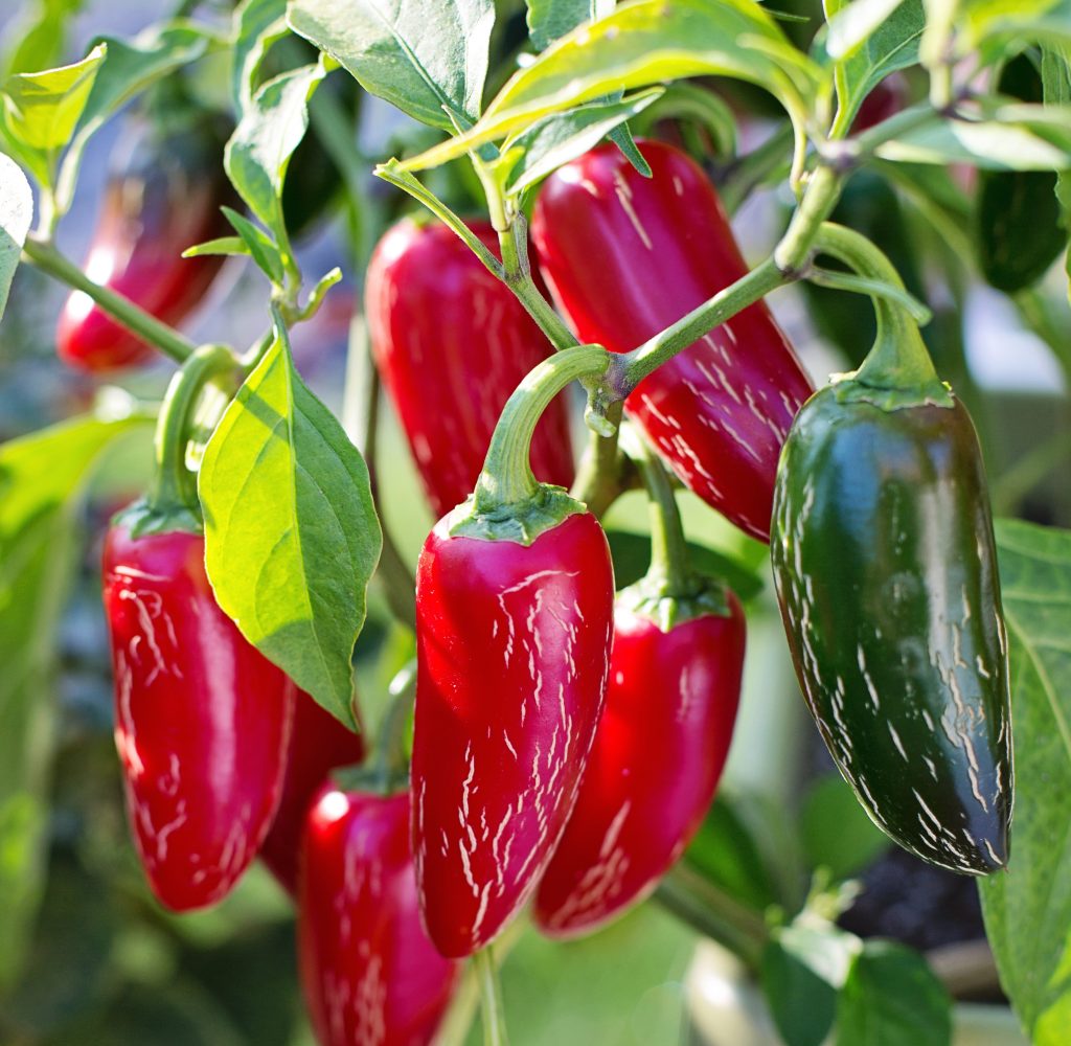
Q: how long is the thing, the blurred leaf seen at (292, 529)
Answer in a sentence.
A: A ruler laid along the blurred leaf seen at (292, 529) would read about 0.06 m.
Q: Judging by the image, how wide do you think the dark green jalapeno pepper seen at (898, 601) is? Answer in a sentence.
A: The dark green jalapeno pepper seen at (898, 601) has a width of 0.03 m.
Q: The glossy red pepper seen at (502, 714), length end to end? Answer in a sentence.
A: The longest measurement of the glossy red pepper seen at (502, 714) is around 0.06 m.
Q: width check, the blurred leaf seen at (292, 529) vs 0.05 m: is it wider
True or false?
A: false
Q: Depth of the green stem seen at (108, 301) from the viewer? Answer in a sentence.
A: The image puts the green stem seen at (108, 301) at a depth of 0.35 m.
